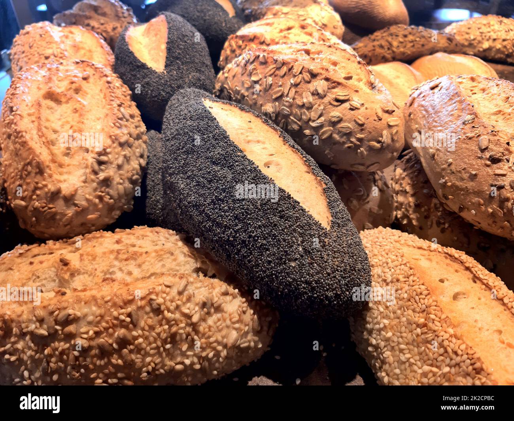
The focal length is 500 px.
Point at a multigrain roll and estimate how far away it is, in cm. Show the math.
Pixel: (261, 206)
Edges: (169, 103), (354, 310)
Size in pixels = √((354 - 169)² + (310 - 103)²) = 278 px
Real size ≈ 13.5 cm
Depth = focal length · real size / size in pixels = 500 · 13.5 / 278 = 24.3 cm
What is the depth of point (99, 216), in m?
0.263
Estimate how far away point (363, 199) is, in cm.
29.9
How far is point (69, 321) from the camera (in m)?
0.220
